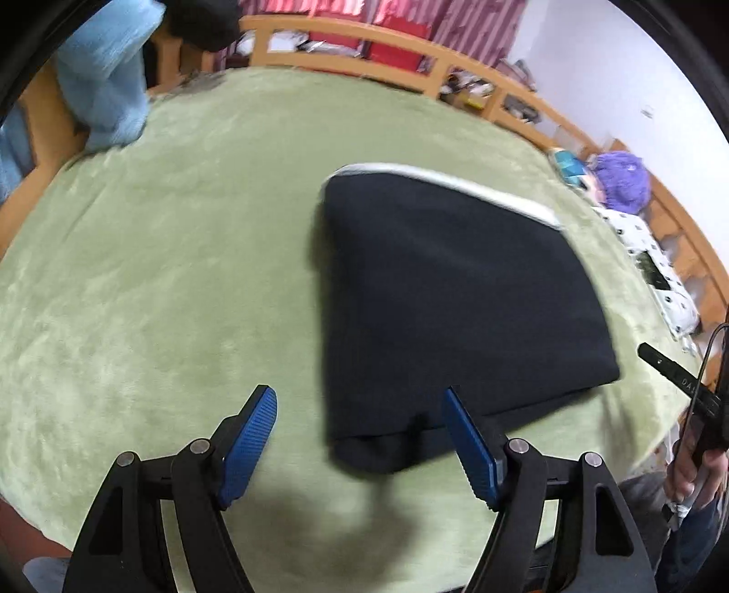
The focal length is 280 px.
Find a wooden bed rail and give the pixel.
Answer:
(409,49)

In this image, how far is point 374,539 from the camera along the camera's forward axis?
13.6cm

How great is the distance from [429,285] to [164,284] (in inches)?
8.48

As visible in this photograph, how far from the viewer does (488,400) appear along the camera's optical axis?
0.158 metres

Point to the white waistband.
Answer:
[455, 182]

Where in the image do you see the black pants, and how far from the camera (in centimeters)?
[455,301], 18.7 centimeters

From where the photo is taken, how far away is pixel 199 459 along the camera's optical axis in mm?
65

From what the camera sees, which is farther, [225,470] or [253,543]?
[253,543]

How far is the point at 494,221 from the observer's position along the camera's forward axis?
25.2 cm

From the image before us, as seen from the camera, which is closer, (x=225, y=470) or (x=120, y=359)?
(x=225, y=470)

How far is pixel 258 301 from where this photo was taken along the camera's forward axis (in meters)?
0.212

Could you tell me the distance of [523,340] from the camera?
18.6cm

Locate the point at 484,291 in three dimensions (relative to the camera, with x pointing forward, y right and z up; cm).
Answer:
(19.8, 9.5, 1.9)

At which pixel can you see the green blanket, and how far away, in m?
(159, 273), 0.202 m

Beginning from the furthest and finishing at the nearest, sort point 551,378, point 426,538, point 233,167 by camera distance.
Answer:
point 233,167, point 551,378, point 426,538

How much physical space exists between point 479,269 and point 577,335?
0.413ft

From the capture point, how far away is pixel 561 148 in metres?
0.875

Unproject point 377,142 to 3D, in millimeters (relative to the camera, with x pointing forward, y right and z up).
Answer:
(448, 32, 321)

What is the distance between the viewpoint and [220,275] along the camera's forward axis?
21.7 cm

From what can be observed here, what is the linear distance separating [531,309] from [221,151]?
447mm

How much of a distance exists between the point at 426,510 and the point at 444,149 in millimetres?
637

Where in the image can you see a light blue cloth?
(109, 77)
